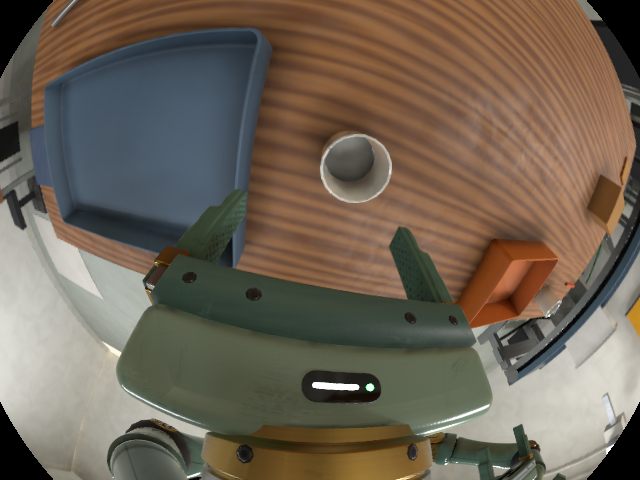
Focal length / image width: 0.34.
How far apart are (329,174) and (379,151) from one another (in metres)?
0.067

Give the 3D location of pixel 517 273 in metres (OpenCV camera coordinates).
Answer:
(0.492, 0.083, 0.374)

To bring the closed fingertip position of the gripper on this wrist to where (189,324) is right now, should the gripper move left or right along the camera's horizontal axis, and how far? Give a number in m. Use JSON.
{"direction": "left", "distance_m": 0.034}

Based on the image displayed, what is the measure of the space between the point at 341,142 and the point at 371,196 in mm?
79

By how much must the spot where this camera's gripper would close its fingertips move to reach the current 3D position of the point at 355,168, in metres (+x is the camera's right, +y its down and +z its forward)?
(0.042, -0.075, 0.104)

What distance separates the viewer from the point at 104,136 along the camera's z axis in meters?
0.196

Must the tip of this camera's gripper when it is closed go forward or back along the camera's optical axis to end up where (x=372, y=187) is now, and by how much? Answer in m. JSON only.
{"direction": "forward", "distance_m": 0.077}

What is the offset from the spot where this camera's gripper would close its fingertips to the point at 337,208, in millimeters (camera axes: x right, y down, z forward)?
(22, -28, 139)

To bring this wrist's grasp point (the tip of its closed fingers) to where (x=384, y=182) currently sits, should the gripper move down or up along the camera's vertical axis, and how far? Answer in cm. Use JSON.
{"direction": "up", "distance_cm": 4.5}

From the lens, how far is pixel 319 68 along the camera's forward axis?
18.9 centimetres

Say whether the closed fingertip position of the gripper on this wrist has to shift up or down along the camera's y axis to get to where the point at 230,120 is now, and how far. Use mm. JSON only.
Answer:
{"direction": "up", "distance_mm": 128}

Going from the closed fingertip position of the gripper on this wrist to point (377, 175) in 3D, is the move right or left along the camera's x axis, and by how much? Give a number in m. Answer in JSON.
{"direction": "right", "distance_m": 0.063}

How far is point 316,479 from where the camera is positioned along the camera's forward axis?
19mm

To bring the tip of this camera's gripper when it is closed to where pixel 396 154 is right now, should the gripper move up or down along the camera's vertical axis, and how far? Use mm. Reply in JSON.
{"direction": "up", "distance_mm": 94}

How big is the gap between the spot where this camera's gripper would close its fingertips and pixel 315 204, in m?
0.140

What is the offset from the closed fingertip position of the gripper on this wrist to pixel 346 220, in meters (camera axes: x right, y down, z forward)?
(0.035, -0.013, 0.150)

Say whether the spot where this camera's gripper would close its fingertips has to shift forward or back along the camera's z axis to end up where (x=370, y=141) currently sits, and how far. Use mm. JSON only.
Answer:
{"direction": "forward", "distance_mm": 71}

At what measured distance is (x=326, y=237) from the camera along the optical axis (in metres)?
0.318

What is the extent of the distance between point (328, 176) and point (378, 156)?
2.47 inches

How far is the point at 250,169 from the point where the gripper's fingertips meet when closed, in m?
0.153
